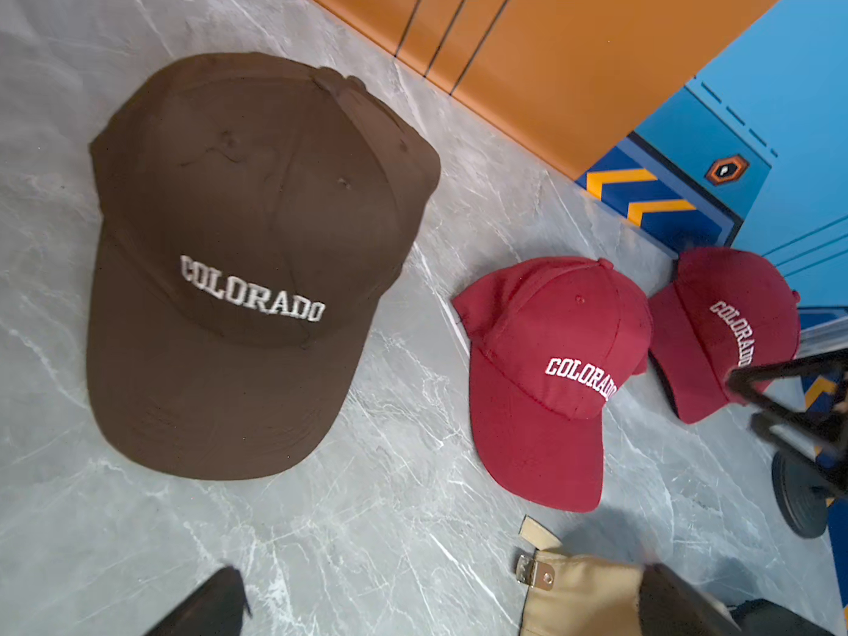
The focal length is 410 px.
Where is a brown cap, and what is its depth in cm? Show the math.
Position in the image: (269, 181)
Edges: (139, 462), (305, 65)
Span in pixels = √((305 - 139)² + (462 - 65)²) = 430 px
Actual span ≈ 22.2 cm
Distance from the camera = focal length × actual span / span in pixels = 410 × 22.2 / 430 = 21.2 cm
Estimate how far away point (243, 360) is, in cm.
24.6
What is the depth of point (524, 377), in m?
0.35
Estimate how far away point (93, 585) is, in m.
0.22
